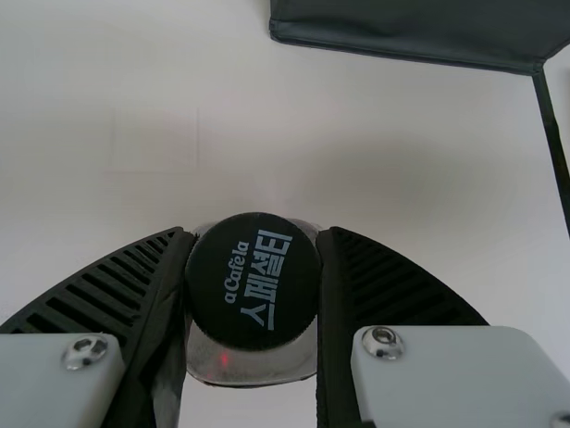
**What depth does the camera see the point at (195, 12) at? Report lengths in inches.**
Approximately 12.0 inches.

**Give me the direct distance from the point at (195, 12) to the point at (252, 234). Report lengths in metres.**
It comes to 0.277 metres.

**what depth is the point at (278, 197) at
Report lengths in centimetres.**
It's 28.5 centimetres away.

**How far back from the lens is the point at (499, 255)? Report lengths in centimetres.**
Roughly 32.1 centimetres.

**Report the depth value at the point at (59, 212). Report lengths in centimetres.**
24.6 centimetres.

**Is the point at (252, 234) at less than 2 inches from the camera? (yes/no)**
No

